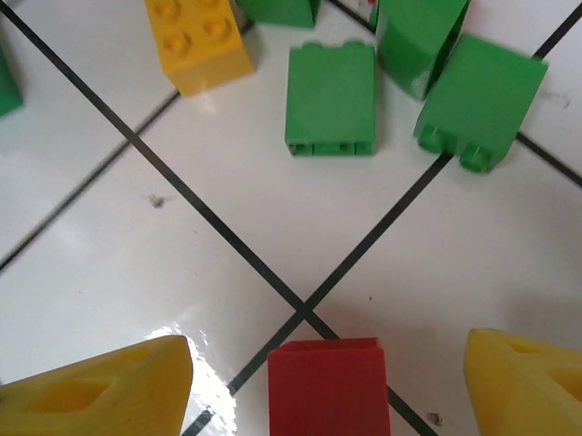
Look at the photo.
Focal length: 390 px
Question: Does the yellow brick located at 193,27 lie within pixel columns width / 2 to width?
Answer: no

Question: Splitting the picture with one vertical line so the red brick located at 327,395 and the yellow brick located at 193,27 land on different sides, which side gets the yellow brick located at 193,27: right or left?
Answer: left

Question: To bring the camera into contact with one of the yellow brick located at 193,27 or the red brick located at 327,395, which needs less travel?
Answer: the red brick

